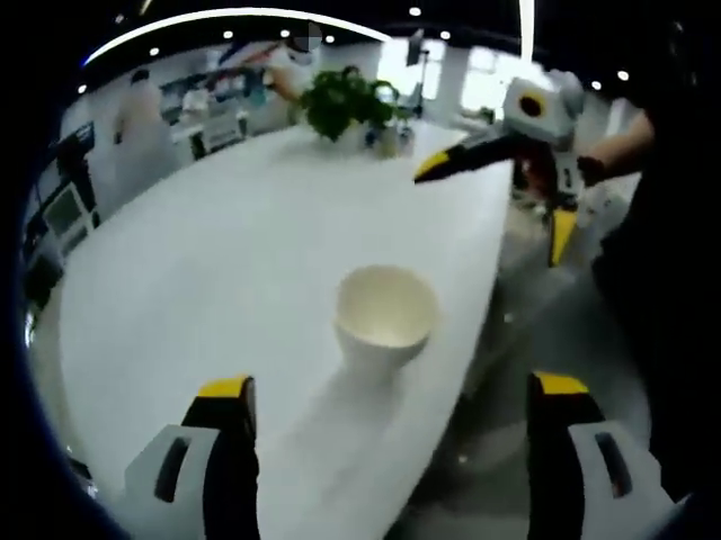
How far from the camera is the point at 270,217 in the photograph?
16.59 inches

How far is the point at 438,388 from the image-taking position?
232 millimetres

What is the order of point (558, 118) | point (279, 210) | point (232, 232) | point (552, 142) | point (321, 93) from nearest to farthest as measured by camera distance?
point (558, 118), point (552, 142), point (232, 232), point (279, 210), point (321, 93)

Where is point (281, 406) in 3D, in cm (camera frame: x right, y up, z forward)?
(-10.4, -12.9, 19.6)

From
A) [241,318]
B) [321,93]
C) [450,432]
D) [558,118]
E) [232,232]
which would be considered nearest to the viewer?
[558,118]

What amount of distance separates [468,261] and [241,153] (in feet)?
3.10

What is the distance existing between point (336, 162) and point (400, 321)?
2.129 ft

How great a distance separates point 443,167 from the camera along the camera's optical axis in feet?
0.76

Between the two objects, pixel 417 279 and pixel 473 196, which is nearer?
pixel 417 279

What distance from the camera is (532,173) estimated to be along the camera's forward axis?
0.742 ft

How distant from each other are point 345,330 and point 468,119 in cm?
384.5

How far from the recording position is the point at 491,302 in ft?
1.10

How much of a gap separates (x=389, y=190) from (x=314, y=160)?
12.53 inches

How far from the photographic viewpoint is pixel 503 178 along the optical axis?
2.611 ft

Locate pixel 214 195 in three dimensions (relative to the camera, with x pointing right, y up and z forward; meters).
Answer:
(-0.452, 0.216, 0.486)

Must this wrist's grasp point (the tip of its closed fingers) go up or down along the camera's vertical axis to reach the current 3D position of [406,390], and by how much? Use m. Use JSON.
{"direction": "down", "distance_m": 0.067}

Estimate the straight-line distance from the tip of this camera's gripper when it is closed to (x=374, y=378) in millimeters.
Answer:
122

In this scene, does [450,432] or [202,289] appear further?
[202,289]

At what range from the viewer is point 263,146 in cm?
81.6

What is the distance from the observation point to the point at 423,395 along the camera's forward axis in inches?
8.88

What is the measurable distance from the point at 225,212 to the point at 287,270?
0.27 metres

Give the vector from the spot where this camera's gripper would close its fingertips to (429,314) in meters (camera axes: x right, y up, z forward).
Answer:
(0.034, 0.024, 0.044)

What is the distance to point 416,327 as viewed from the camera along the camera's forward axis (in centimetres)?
16.5

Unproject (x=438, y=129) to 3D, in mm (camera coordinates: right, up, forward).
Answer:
(366, 1023, 1416)

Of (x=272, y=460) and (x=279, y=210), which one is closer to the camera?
(x=272, y=460)

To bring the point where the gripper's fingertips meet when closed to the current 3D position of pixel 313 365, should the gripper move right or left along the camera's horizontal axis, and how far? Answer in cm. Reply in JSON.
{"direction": "left", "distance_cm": 7.4}

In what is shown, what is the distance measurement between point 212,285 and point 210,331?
0.276 ft
